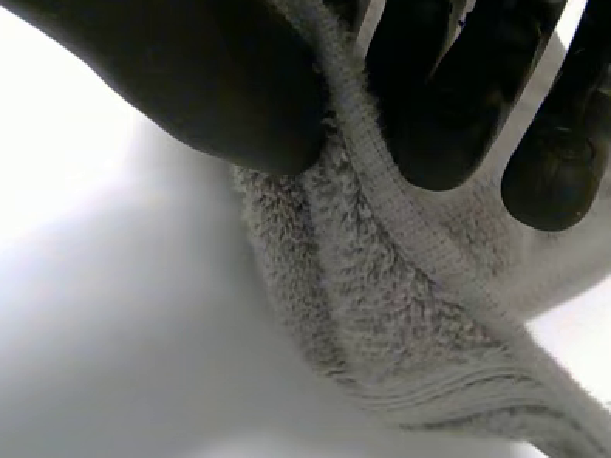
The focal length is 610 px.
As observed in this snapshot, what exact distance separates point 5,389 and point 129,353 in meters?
0.04

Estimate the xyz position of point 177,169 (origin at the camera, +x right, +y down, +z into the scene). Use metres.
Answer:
(-0.047, -0.022, 0.232)

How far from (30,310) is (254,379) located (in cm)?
7.3

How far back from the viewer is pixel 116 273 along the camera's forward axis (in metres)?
0.21

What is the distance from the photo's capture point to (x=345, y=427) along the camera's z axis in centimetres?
21.1

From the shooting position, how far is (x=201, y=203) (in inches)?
9.03

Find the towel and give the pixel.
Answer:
(393,314)

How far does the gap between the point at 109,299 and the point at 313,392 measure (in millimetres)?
75

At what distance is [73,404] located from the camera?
0.18m

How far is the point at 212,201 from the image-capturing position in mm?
232

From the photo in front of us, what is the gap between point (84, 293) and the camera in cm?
19.9

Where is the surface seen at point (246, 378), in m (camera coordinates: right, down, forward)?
(-0.019, 0.050, 0.206)

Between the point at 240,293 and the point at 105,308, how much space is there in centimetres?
4.5

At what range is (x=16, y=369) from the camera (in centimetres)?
18.3

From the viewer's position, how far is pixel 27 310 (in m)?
0.19
